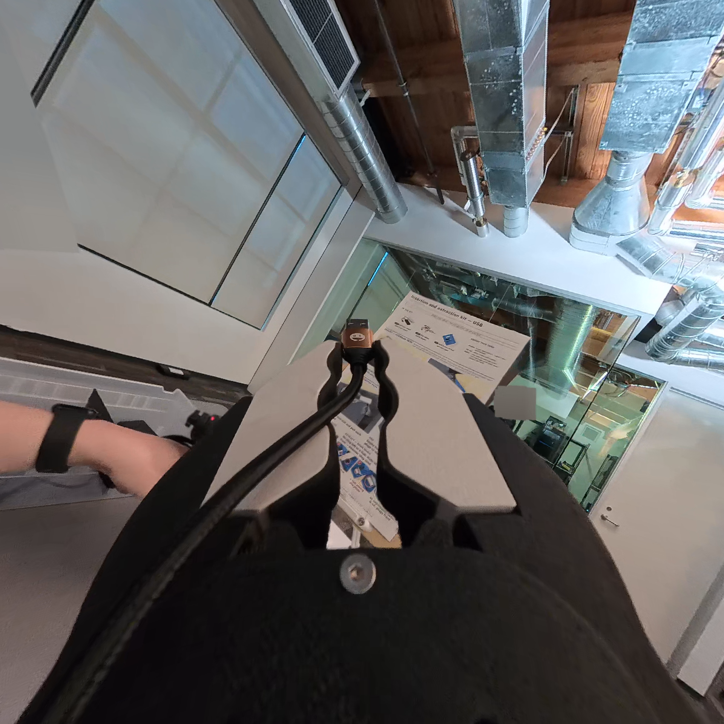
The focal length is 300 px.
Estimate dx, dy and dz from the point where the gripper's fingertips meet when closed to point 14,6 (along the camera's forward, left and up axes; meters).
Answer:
(1.503, 1.882, 1.923)

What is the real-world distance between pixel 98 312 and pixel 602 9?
12.719ft

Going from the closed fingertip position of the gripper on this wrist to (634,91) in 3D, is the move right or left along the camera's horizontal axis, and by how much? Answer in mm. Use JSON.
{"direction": "right", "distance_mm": 1299}

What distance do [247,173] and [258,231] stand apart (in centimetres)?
51.5

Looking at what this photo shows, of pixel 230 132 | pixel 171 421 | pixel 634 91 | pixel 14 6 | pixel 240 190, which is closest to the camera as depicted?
pixel 171 421

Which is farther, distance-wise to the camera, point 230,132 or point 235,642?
point 230,132

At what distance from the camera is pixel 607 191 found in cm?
201.8

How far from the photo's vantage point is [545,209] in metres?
2.80

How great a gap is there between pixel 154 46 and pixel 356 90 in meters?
1.54

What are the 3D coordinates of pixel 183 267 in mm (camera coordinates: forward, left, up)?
(2796, 1644, 866)

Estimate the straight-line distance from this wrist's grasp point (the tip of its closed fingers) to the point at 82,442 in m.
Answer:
0.31

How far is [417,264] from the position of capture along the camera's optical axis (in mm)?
4523

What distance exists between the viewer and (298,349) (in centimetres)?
388.4

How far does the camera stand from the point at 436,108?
285.8cm

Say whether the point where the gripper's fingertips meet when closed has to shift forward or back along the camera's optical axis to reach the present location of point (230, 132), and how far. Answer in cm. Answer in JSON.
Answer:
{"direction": "forward", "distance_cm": 249.1}

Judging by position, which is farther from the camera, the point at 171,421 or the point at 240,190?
the point at 240,190

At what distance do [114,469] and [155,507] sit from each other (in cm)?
32.9

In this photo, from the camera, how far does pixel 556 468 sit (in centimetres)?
474.1

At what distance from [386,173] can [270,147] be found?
1.16m

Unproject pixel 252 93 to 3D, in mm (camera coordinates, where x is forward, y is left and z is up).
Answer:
(2634, 946, 2329)

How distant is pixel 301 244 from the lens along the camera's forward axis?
3.65 m

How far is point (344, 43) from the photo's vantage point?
2.09 metres

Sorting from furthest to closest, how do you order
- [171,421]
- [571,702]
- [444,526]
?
[171,421], [444,526], [571,702]

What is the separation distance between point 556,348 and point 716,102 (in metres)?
4.03

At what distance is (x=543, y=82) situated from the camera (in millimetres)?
1753

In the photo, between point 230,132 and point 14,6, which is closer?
point 14,6

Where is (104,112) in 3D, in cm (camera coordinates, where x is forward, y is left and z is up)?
(204.8, 173.8, 168.2)
